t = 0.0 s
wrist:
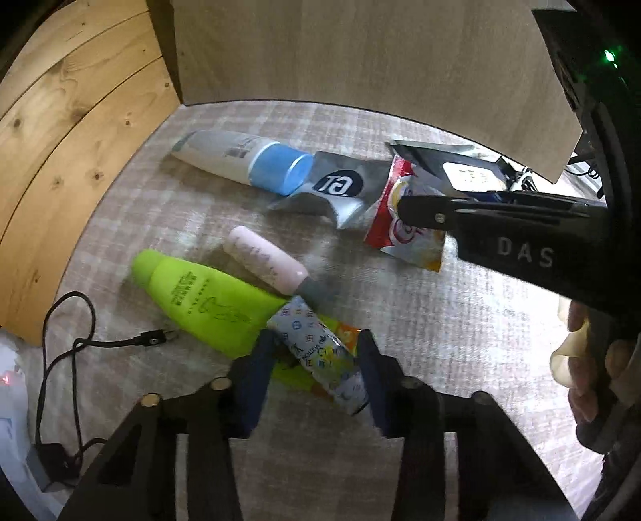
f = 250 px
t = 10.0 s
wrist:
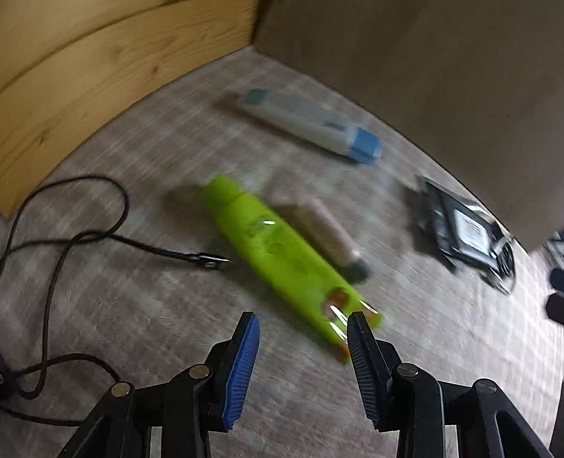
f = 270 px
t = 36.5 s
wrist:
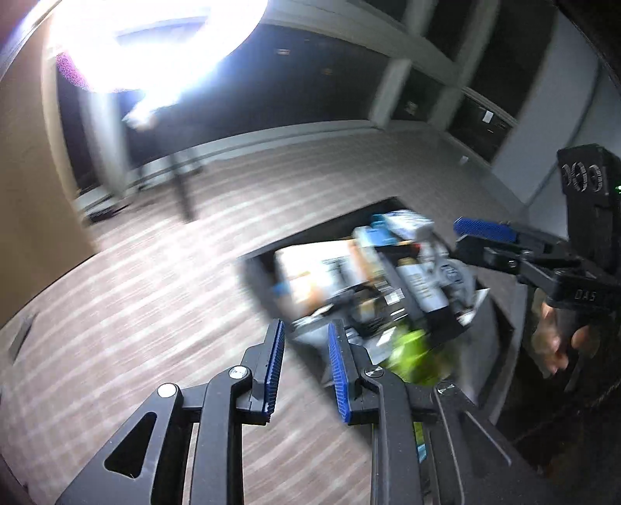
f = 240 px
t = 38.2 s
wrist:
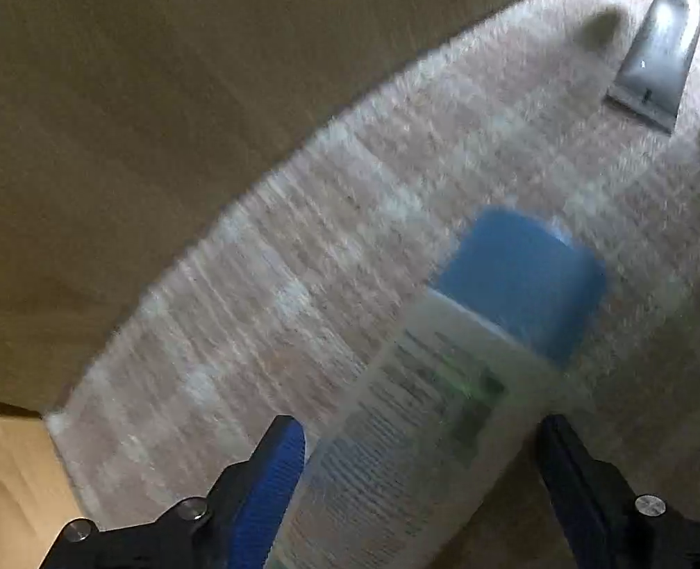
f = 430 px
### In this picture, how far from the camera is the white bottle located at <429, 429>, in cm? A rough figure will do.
Approximately 10 cm.

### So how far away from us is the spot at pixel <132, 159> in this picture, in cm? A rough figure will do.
Approximately 14 cm.

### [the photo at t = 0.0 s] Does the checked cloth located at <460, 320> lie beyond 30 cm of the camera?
No.

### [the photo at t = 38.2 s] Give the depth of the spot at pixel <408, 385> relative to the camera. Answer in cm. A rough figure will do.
Approximately 10 cm.

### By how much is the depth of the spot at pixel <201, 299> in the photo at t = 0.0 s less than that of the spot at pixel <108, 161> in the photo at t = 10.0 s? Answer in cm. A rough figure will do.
5 cm.

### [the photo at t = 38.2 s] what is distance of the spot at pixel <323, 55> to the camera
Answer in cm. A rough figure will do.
Approximately 15 cm.

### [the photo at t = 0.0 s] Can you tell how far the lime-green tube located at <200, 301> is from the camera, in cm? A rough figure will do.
Approximately 13 cm.

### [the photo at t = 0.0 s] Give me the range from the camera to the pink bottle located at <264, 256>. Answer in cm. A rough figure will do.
Approximately 14 cm.

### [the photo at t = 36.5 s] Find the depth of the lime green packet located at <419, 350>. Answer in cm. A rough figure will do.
Approximately 21 cm.

